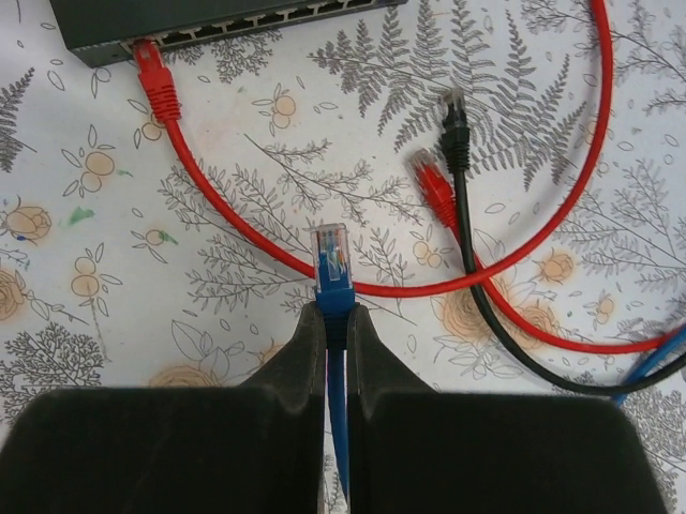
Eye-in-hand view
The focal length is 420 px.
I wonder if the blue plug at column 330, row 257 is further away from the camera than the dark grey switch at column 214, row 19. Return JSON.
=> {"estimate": false}
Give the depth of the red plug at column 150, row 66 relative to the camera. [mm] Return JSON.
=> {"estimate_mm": 185}
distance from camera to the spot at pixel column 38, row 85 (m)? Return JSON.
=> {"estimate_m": 0.19}
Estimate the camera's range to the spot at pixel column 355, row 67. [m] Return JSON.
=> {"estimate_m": 0.22}
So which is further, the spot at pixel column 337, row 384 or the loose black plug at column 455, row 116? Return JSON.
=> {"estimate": "loose black plug at column 455, row 116"}
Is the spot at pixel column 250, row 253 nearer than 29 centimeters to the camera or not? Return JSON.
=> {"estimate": true}
